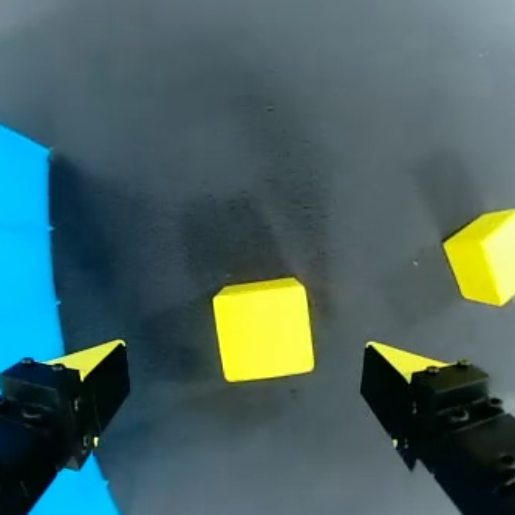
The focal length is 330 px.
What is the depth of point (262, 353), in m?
0.100
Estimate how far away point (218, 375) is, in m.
0.129
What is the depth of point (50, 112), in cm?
13.9
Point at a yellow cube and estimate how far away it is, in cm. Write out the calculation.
Pixel: (262, 317)
Edge pixels: (217, 336), (310, 323)
Size in the image = sqrt((310 - 217)^2 + (336 - 323)^2) = 94 px
True size: about 3.1 cm
Depth = focal length * true size / size in the image = 330 * 3.1 / 94 = 10.9 cm
